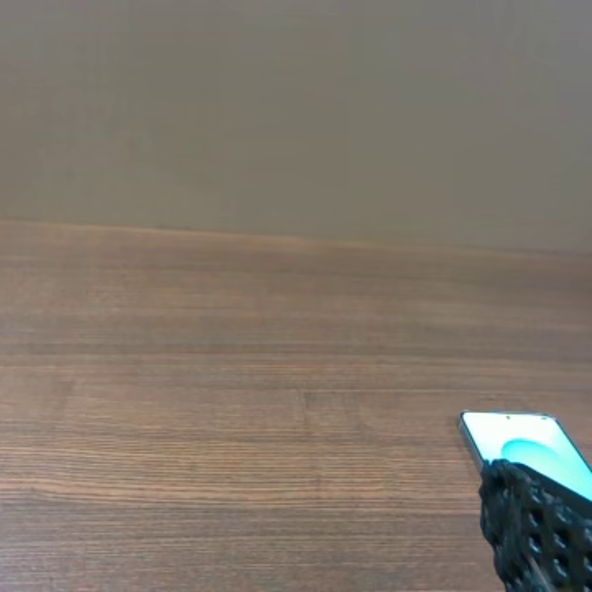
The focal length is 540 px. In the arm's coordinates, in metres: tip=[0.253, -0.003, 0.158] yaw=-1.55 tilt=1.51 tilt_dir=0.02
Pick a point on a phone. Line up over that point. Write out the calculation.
Phone: pixel (523, 438)
Going straight down, the gripper lands: below the picture
Error right in the picture ≈ 0.201 m
Error up in the picture ≈ 0.198 m
Picture right, in the arm's axes = (cos(yaw), sin(yaw)) = (cos(-1.55), sin(-1.55)) = (0.021, -1.000)
Picture up, in the arm's axes = (-sin(yaw), cos(yaw)) = (1.000, 0.021)
Move = error right × picture right + error up × picture up = 0.201 × (0.021, -1.000) + 0.198 × (1.000, 0.021) = (0.202, -0.197) m
New position = tip + move = (0.253, -0.003) + (0.202, -0.197) = (0.455, -0.200) m
Length of the move = √(0.202² + (-0.197)²) = 0.282 m
Lined up before moving (within 0.02 m)? 0.282 ≥ 0.02, so no
